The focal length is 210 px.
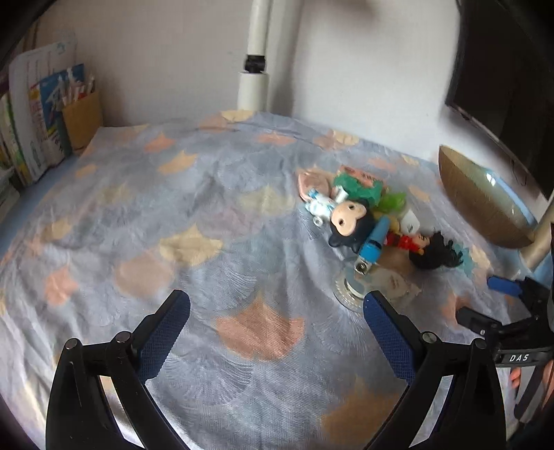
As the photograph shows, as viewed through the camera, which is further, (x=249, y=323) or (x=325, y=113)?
(x=325, y=113)

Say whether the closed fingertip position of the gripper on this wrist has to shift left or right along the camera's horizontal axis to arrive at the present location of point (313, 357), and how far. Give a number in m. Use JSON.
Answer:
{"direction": "right", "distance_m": 0.025}

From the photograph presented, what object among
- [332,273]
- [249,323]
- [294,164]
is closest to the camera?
[249,323]

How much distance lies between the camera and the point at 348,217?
6.57 inches

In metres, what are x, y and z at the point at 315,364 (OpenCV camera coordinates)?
(0.026, 0.084, 0.114)

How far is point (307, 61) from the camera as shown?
0.962 ft

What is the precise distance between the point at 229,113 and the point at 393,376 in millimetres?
372

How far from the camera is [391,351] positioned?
70mm

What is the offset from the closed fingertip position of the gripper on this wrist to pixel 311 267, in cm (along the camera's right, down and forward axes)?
(3.0, -0.6, 3.7)

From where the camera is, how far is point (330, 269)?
167mm

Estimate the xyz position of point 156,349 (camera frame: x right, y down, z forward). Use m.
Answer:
(-0.047, 0.047, 0.066)

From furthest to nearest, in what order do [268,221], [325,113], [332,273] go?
[325,113]
[268,221]
[332,273]

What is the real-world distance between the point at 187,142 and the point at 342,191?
237 mm

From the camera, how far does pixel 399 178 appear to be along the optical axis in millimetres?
299

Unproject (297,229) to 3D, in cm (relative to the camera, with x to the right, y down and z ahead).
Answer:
(2.2, -0.1, 19.5)

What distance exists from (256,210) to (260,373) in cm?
14.5

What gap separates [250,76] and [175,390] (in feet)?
1.19

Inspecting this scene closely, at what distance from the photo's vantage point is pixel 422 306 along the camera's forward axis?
0.476ft

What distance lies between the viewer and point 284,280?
6.17 inches

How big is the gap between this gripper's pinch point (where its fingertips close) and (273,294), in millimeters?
20

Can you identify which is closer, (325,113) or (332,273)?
(332,273)

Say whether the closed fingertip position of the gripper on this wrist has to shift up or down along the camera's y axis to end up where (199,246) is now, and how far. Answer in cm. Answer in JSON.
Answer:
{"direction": "up", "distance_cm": 2.2}

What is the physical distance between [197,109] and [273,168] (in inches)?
9.75

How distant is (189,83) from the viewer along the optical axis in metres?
0.32

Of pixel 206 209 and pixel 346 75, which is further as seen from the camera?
pixel 346 75

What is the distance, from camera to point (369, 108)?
35.0cm

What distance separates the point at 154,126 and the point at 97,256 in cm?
26.6
